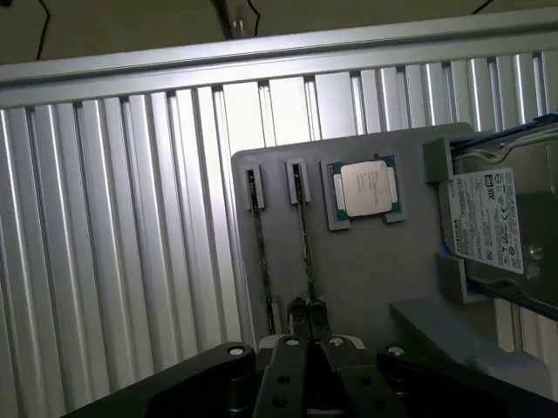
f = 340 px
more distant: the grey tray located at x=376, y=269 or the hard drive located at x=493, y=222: The grey tray
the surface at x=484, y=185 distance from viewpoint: 219 millimeters
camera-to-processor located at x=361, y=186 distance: 274 millimeters
